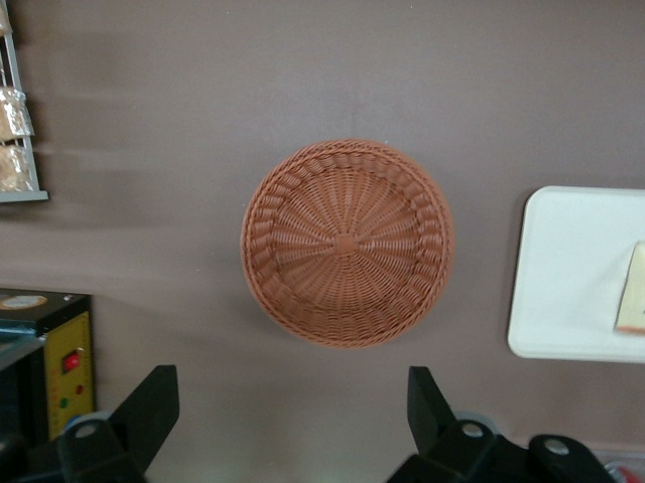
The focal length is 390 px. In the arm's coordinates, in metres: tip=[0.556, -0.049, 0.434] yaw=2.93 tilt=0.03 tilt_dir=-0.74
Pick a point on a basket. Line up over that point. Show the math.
Basket: pixel (345, 242)
Spot straight below the gripper: (323, 239)
Error right in the picture ~ 0.032 m
Error up in the picture ~ -0.003 m
Picture right, in the arm's axes = (cos(yaw), sin(yaw)) = (cos(2.93), sin(2.93)) = (-0.978, 0.210)
Picture up, in the arm's axes = (-sin(yaw), cos(yaw)) = (-0.210, -0.978)
Move = error right * picture right + error up * picture up = 0.032 * (-0.978, 0.210) + (-0.003) * (-0.210, -0.978) = (-0.031, 0.010) m
Target = tip + move = (0.556, -0.049) + (-0.031, 0.010) = (0.525, -0.039) m
Distance to move = sqrt((-0.031)**2 + 0.010**2) = 0.033 m
Already lined up (within 0.02 m)? 0.033 >= 0.02, so no
